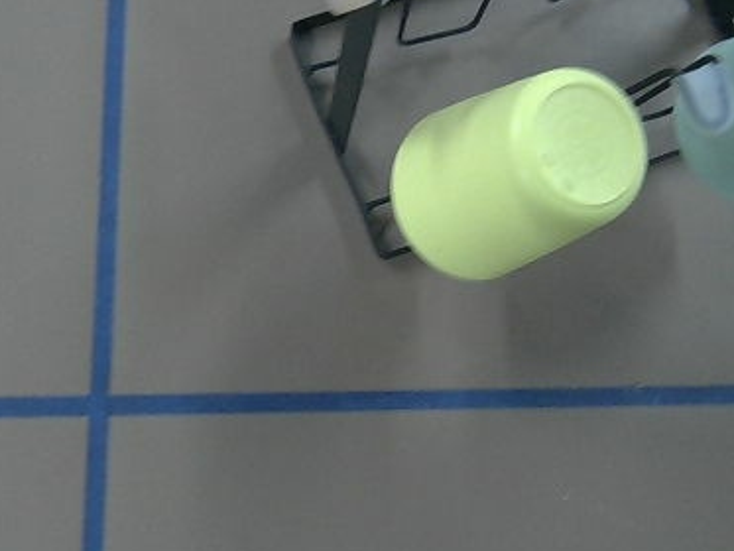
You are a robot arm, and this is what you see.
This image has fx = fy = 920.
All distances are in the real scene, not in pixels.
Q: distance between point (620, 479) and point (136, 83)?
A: 31.6 cm or so.
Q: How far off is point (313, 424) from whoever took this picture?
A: About 45.0 cm.
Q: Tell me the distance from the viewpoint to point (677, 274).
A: Maybe 48.5 cm.
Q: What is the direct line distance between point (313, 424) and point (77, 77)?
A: Best guess: 21.4 cm.
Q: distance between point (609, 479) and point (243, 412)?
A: 18.4 cm or so.
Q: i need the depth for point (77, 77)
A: I'd estimate 46.4 cm.
